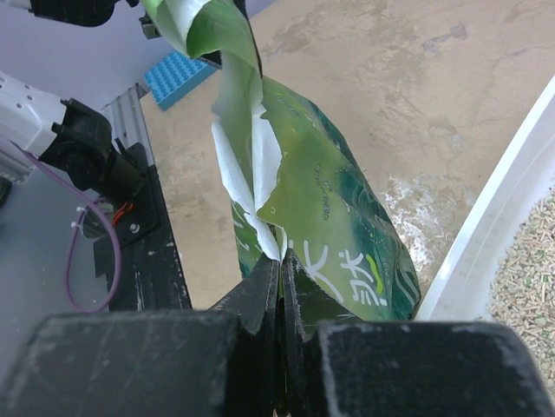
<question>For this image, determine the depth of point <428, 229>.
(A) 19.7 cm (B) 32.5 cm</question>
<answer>(B)</answer>
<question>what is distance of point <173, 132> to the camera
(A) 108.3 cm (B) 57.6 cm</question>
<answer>(B)</answer>
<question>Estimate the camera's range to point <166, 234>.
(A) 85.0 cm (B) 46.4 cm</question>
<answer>(B)</answer>
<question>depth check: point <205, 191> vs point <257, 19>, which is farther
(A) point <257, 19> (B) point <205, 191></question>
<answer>(A)</answer>
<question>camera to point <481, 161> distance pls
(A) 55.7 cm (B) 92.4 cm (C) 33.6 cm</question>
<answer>(C)</answer>
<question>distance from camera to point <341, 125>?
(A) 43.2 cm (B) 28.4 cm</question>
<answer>(A)</answer>
